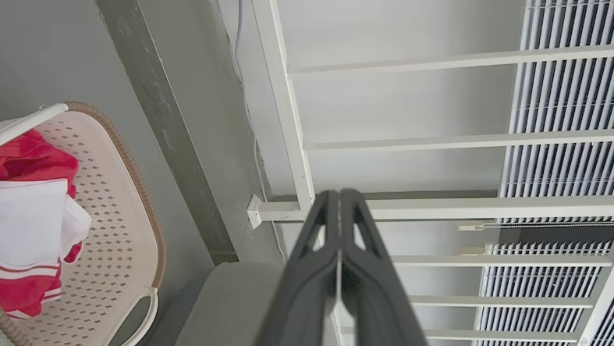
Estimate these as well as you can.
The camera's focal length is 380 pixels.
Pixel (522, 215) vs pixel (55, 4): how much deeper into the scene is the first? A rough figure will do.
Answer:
Approximately 360 mm
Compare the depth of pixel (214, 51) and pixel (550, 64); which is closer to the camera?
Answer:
Pixel (550, 64)
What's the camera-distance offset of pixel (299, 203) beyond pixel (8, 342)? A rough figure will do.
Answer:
Approximately 624 mm
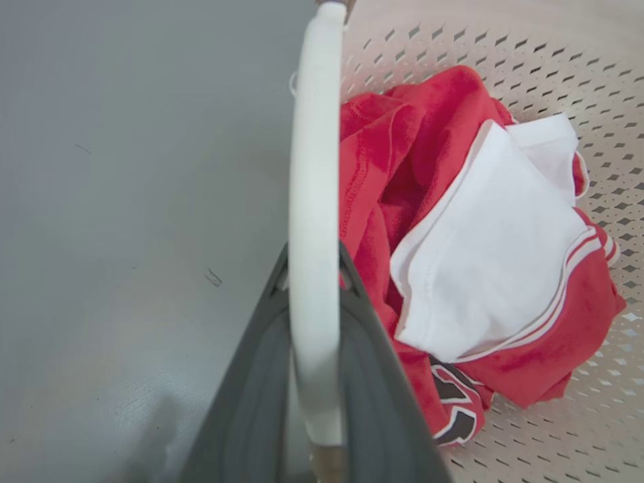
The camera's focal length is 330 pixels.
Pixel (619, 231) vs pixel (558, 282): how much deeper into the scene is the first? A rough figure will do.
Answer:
Approximately 51 mm
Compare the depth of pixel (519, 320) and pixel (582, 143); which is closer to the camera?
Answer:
Pixel (519, 320)
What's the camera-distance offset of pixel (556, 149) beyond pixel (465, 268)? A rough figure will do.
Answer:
Approximately 45 mm
